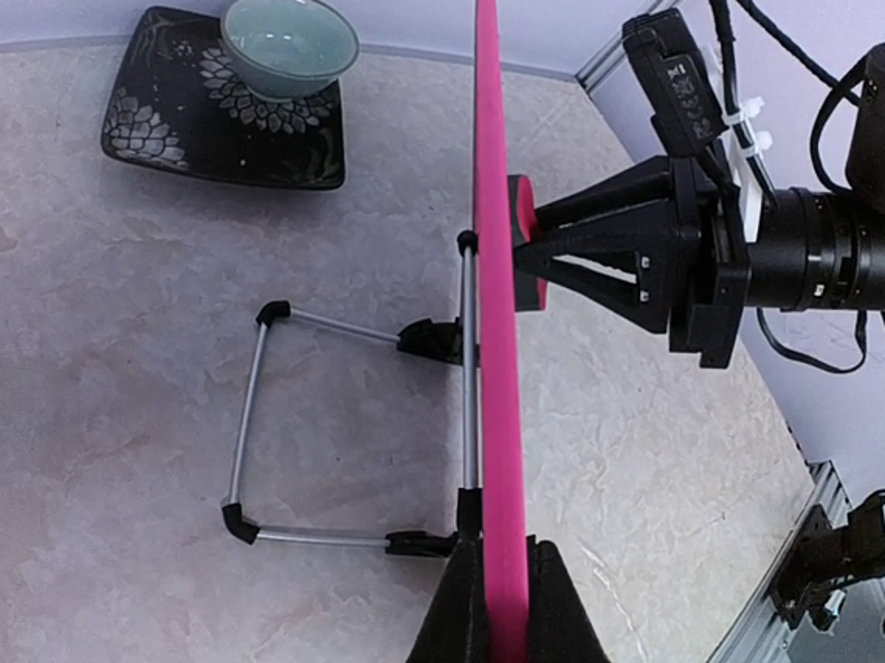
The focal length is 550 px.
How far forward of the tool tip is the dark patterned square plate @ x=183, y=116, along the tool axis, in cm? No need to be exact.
33 centimetres.
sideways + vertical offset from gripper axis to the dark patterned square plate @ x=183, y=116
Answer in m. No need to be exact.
Left by 0.24 metres and up by 0.05 metres.
